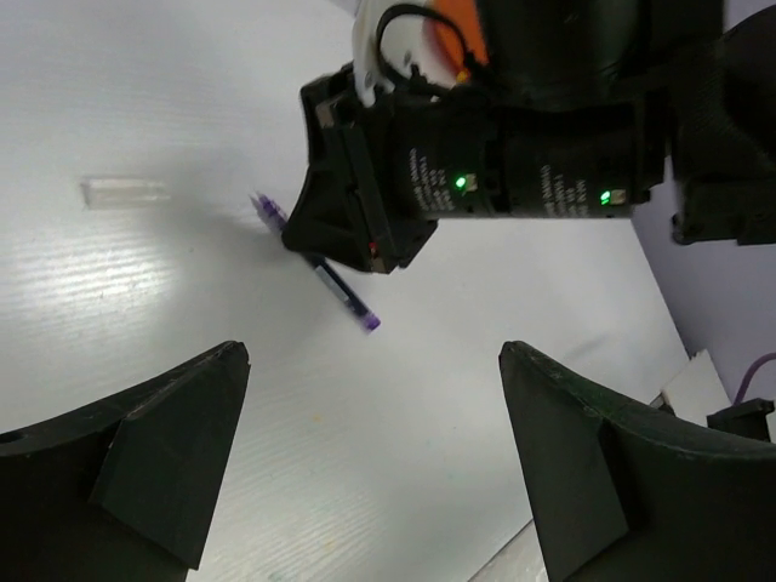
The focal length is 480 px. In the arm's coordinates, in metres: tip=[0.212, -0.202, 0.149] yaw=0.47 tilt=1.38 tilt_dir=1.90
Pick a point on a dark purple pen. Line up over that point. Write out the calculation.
Dark purple pen: pixel (346, 297)
Spot straight below the gripper: (222, 419)
Gap right in the picture ~ 0.068 m
Gap up in the picture ~ 0.088 m
Picture right, in the arm's axes = (cos(yaw), sin(yaw)) = (cos(0.47), sin(0.47)) = (0.892, 0.453)
Picture up, in the arm's axes = (-sin(yaw), cos(yaw)) = (-0.453, 0.892)
Move = gap right * picture right + gap up * picture up = 0.068 * (0.892, 0.453) + 0.088 * (-0.453, 0.892) = (0.021, 0.109) m
Target = tip + move = (0.212, -0.202) + (0.021, 0.109) = (0.233, -0.093) m
Distance to move = sqrt(0.021**2 + 0.109**2) = 0.111 m
Lined up before the move (within 0.02 m)? 0.111 >= 0.02, so no
